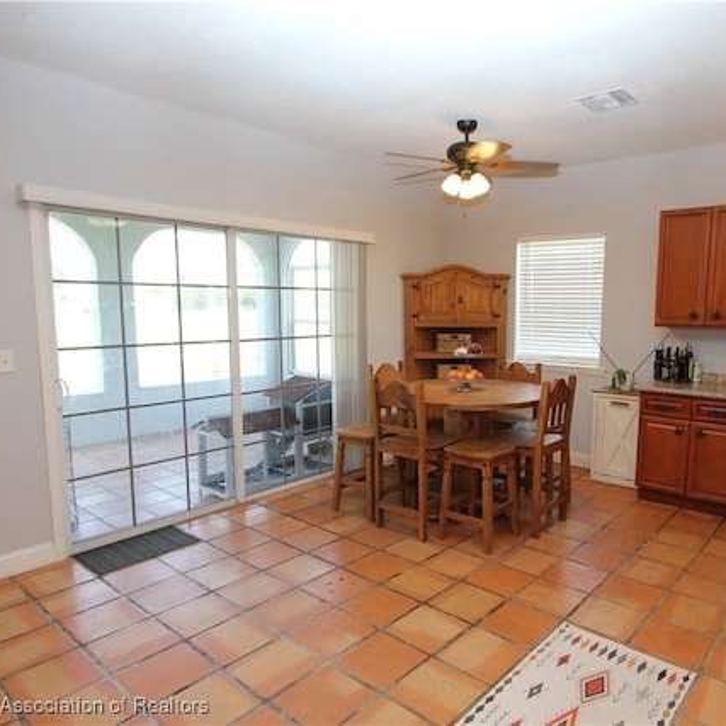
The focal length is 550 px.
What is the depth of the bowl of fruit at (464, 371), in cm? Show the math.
Edges: (466, 344), (466, 391)
True size: about 33.6 cm
Size in the image = 391 - 344 = 47 px
Depth = focal length * true size / size in the image = 550 * 33.6 / 47 = 393.2 cm
